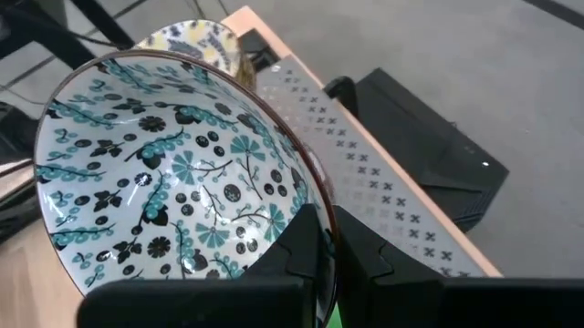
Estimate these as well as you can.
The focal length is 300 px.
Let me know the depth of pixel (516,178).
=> Pixel (516,178) lies at roughly 112.9 cm from the camera.
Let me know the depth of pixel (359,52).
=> Pixel (359,52) lies at roughly 160.8 cm from the camera.
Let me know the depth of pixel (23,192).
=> Pixel (23,192) lies at roughly 51.4 cm from the camera.
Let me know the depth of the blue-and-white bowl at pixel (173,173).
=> The blue-and-white bowl at pixel (173,173) lies at roughly 14.3 cm from the camera.
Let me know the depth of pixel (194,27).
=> Pixel (194,27) lies at roughly 26.2 cm from the camera.
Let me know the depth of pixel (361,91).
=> Pixel (361,91) lies at roughly 91.3 cm from the camera.
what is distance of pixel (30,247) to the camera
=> From the look of it, pixel (30,247) is 48.4 cm from the camera.
